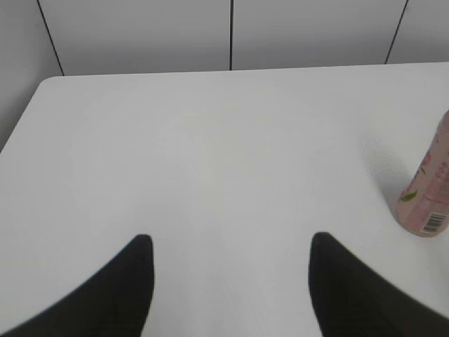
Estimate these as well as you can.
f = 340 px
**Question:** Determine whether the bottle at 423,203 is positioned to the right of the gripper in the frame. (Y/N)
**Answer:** Y.

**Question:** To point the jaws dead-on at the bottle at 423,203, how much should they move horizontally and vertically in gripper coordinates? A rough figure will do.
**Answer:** Right 22 cm, down 11 cm.

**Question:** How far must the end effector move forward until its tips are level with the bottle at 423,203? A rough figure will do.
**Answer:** 25 cm.

